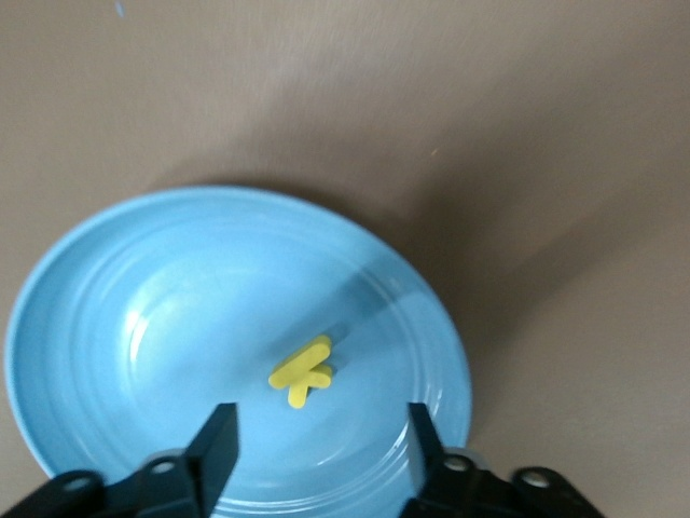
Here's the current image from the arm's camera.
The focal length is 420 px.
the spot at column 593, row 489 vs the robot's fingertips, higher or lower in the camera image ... lower
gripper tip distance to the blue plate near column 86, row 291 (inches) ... 4.5
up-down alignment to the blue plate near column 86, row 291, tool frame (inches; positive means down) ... -1.9
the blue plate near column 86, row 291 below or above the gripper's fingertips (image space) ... above
